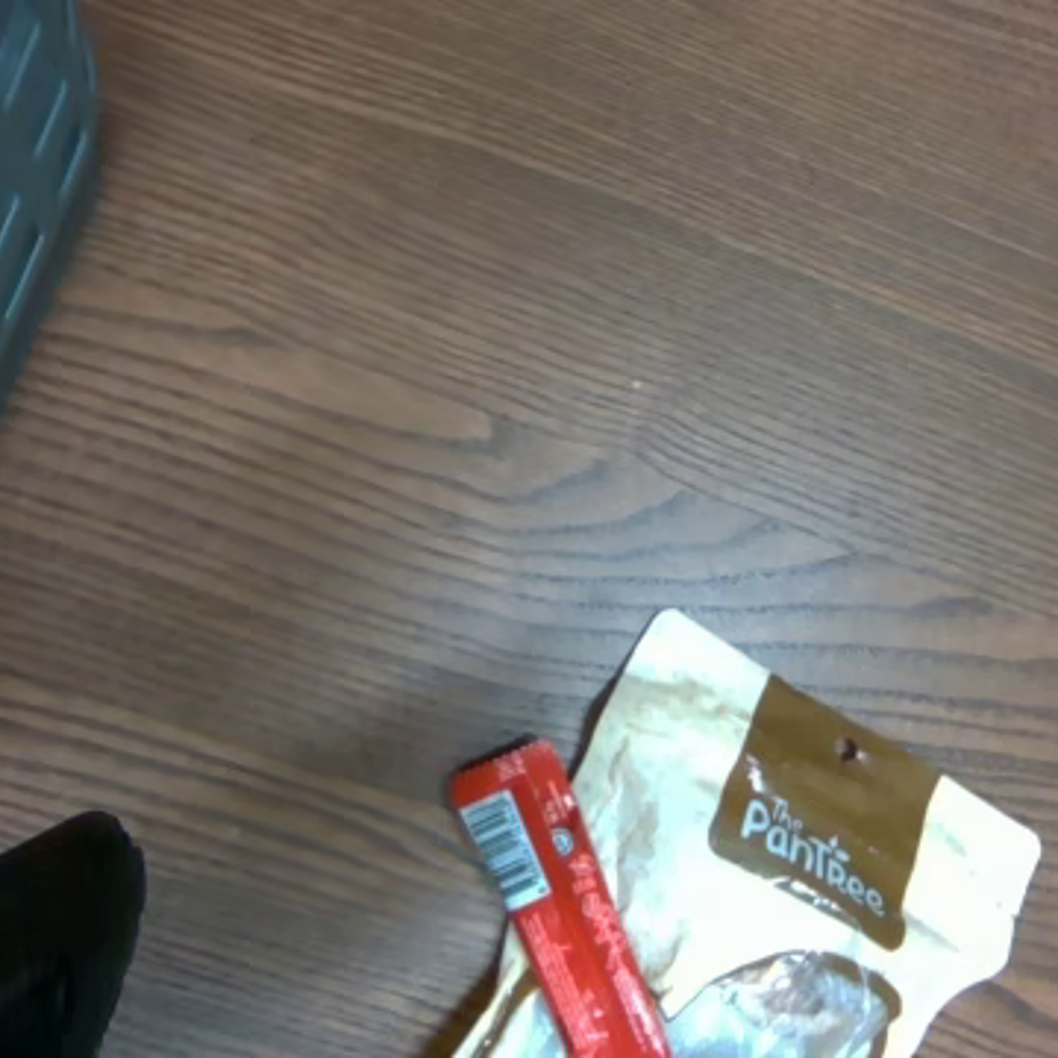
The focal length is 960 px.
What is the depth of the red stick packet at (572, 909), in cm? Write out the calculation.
Actual size ~ 2.9 cm
Edge pixels: (518, 932), (610, 894)
Size in pixels = sqrt((610 - 518)**2 + (932 - 894)**2) = 100 px
Distance from the camera = focal length * actual size / size in pixels = 960 * 2.9 / 100 = 27.8 cm
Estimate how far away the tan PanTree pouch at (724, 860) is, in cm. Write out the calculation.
Actual size ~ 13.7 cm
Edge pixels: (580, 773), (949, 997)
Size in pixels = sqrt((949 - 580)**2 + (997 - 773)**2) = 432 px
Distance from the camera = focal length * actual size / size in pixels = 960 * 13.7 / 432 = 30.4 cm
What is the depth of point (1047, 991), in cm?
32.5
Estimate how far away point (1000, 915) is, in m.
0.312
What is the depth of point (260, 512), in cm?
29.2
